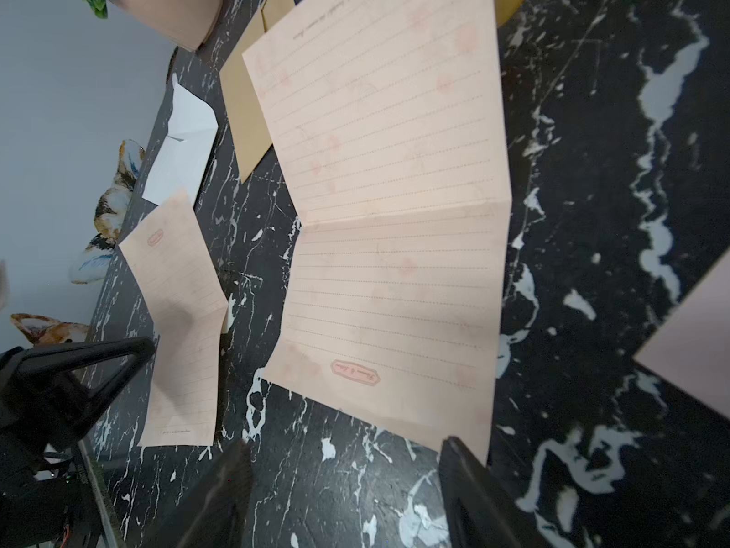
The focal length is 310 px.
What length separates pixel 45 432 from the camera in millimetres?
195

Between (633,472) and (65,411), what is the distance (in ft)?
1.047

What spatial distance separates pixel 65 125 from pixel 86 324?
0.355m

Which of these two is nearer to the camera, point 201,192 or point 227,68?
point 201,192

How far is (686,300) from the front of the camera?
0.101 meters

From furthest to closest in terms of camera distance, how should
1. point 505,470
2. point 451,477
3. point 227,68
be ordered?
point 227,68 → point 505,470 → point 451,477

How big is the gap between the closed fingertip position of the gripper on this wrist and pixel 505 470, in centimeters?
6.5

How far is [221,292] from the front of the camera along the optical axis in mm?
266

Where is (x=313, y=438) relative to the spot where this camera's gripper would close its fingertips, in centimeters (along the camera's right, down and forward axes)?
(-2.5, 3.6, 7.9)

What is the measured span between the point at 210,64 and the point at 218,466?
532 mm

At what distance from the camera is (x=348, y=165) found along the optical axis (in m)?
0.180

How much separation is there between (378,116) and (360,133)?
0.014 meters

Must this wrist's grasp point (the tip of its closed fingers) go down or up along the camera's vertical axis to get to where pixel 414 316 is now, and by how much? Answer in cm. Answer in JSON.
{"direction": "up", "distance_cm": 3.2}

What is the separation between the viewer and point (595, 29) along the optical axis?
136mm

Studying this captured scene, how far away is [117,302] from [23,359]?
30.3 cm

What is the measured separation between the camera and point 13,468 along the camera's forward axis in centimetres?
17.0

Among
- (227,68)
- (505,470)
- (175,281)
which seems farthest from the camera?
(227,68)

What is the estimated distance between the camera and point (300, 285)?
0.684ft

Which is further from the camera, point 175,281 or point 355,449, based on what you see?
point 175,281

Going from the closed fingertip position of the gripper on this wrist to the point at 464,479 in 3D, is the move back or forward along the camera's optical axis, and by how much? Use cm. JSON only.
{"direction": "back", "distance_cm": 2.0}

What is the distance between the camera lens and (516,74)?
0.498 feet

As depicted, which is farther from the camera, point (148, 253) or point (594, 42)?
point (148, 253)

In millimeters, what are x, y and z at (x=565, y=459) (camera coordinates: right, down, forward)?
(68, 59, 109)

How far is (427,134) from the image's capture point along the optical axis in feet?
0.480

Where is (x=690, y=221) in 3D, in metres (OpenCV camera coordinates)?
(0.104, -0.015, 0.105)

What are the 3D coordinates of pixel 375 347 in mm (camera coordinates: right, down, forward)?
(5, 36, 162)

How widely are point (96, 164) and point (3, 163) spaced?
12.7cm
